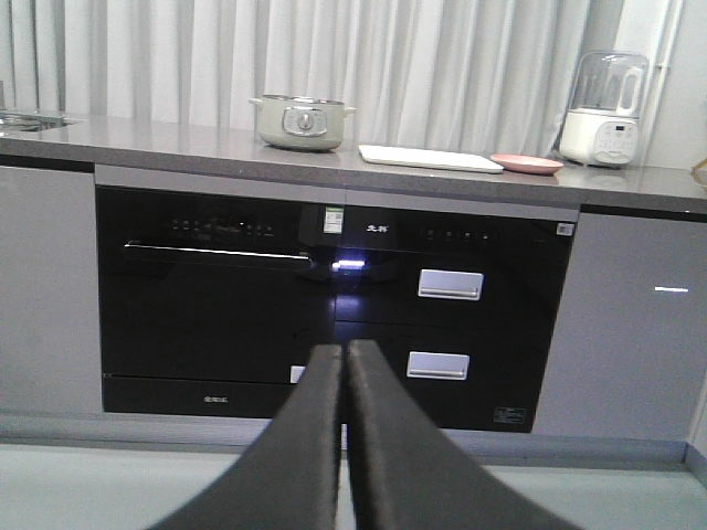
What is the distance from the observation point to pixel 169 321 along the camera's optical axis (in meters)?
1.400

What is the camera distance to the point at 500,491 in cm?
6.5

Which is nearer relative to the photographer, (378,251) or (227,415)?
(378,251)

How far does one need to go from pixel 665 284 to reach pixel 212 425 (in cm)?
127.0

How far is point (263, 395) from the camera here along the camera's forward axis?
58.38 inches

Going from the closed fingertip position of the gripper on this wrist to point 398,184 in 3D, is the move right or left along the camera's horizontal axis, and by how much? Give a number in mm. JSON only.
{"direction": "right", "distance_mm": 141}

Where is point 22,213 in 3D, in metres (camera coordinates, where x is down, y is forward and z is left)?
(-0.065, 1.292, 0.743)

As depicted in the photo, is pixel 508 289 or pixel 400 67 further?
pixel 400 67

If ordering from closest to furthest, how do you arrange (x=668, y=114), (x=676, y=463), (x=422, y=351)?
(x=422, y=351), (x=676, y=463), (x=668, y=114)

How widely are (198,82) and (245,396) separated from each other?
1.043 meters

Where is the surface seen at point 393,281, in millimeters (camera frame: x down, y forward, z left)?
(102, 1405, -139)

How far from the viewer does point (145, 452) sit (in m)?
1.506

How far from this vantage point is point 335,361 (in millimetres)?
105

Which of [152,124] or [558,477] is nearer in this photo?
[558,477]

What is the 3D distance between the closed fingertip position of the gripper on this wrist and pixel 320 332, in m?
1.334

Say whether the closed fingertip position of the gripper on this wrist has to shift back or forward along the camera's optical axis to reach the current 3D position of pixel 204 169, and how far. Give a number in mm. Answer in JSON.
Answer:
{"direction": "forward", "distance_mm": 1165}

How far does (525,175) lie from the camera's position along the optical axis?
1477 mm

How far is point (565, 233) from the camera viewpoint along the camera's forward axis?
4.556ft

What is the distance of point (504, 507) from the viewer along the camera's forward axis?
0.061m

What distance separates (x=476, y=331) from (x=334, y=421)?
56.78 inches

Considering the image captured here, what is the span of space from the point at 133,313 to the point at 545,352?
3.583 ft

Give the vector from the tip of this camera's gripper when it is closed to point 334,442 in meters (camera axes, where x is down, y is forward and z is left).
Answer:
(-0.001, -0.042, 0.001)

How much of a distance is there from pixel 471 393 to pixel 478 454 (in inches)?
8.27

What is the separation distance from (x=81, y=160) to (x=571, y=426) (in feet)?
4.854

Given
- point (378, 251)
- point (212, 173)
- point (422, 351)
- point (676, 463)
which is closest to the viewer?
point (212, 173)

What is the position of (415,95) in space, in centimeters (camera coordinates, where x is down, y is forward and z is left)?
(-49.9, 187.0, -26.0)

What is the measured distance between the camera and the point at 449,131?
6.305 ft
